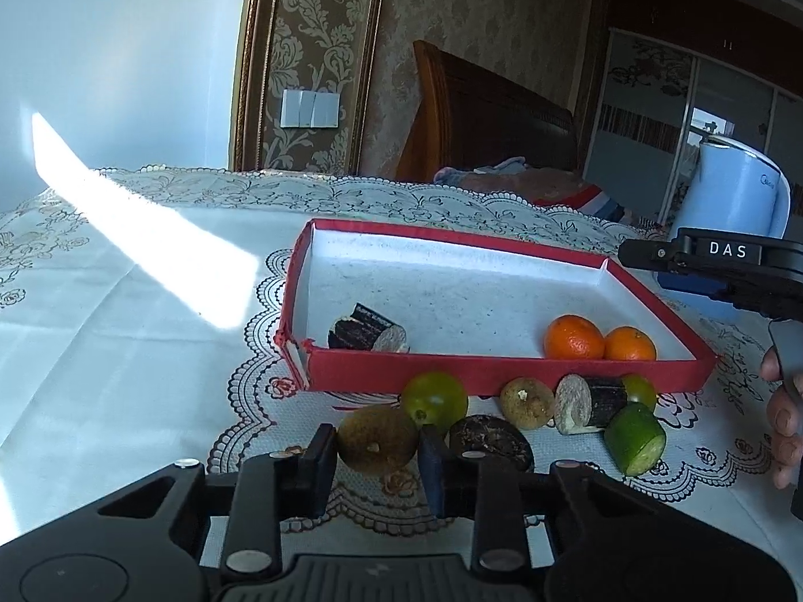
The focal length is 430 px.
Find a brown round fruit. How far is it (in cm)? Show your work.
Location: (377, 439)
Opposite edges: (365, 475), (388, 404)
Size in the image = √((388 - 365)² + (475 - 404)²) = 75 px
True size ≈ 2.5 cm
Distance = focal length × true size / size in the image = 430 × 2.5 / 75 = 14.3 cm
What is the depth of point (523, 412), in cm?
21.2
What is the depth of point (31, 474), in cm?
13.7
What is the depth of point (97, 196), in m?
0.469
